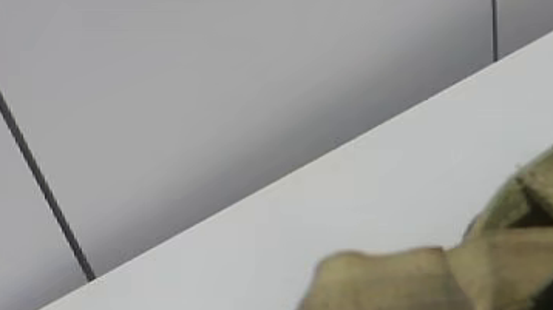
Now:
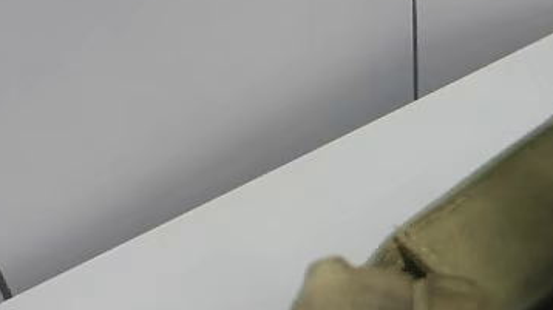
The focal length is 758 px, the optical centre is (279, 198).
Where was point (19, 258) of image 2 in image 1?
[104, 238]
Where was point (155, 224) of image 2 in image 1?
[232, 202]
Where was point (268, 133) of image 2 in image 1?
[342, 104]
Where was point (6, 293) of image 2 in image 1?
[90, 275]
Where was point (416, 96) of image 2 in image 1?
[496, 56]
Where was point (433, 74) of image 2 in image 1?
[513, 32]
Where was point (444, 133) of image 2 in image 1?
[529, 92]
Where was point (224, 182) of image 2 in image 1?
[300, 157]
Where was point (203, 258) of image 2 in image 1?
[283, 234]
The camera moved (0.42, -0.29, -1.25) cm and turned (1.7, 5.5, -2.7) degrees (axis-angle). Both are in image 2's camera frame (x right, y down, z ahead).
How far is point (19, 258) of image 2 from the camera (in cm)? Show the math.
Match in image 1: (104, 238)
Lens distortion: small
Corrected for the turn = (104, 238) rotated by (-1.7, -5.5, 2.7) degrees = (23, 252)
Parallax in y = 252 − 258 = -6 px, too small to triangulate
Depth ≈ 50.6 cm
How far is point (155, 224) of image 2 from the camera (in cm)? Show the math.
Match in image 1: (232, 202)
Lens distortion: small
Corrected for the turn = (232, 202) rotated by (-1.7, -5.5, 2.7) degrees = (158, 221)
Parallax in x = 158 − 155 = 3 px, too small to triangulate
Depth ≈ 56.5 cm
